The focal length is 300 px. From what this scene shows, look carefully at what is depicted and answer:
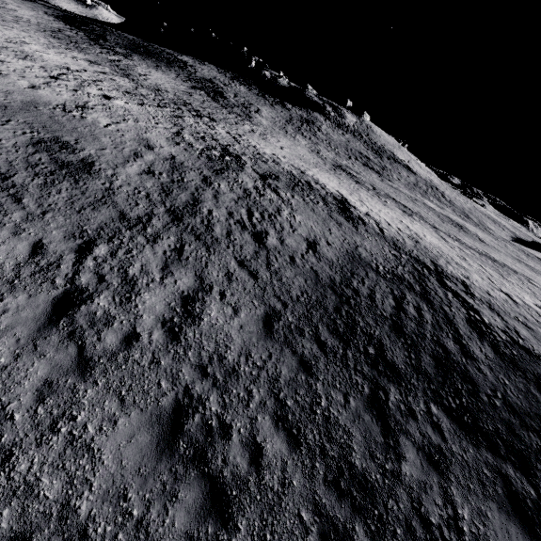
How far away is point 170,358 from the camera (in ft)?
25.8

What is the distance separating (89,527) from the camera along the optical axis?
5.16 meters

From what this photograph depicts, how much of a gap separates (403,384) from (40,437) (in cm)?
977

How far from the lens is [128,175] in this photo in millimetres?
13508

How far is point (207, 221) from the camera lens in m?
13.3

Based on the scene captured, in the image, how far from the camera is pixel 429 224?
116ft

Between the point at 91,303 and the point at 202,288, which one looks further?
the point at 202,288

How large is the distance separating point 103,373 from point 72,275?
10.5ft

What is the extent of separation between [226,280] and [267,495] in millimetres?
6365

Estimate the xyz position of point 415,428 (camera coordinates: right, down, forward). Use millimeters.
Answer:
(4240, 4609, 8969)

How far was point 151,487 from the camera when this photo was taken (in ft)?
19.2

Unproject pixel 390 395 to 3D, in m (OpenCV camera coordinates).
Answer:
(3.78, 3.91, 9.59)

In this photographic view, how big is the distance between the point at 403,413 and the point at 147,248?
9.81 metres

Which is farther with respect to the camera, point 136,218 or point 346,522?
point 136,218

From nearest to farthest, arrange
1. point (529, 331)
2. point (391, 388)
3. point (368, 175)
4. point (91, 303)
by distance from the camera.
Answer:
point (91, 303)
point (391, 388)
point (529, 331)
point (368, 175)

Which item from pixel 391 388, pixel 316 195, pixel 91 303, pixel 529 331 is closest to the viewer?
pixel 91 303

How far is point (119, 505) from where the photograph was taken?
18.0 ft

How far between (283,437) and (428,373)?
6439 mm

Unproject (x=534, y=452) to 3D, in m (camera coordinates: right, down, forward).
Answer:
(8.40, 5.75, 9.76)

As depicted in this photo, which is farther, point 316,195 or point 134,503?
point 316,195

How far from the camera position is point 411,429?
8.90m

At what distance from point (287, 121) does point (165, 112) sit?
38506 millimetres

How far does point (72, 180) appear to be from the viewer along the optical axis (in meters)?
11.6
